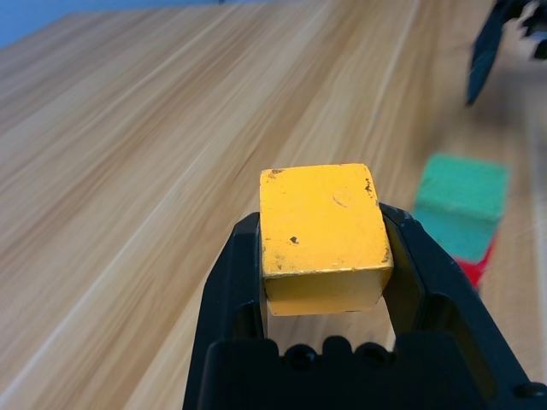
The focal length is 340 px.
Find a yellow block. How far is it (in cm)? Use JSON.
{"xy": [327, 260], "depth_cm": 10.3}
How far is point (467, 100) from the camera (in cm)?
22.7
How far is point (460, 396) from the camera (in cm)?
5.2
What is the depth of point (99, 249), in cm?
28.2
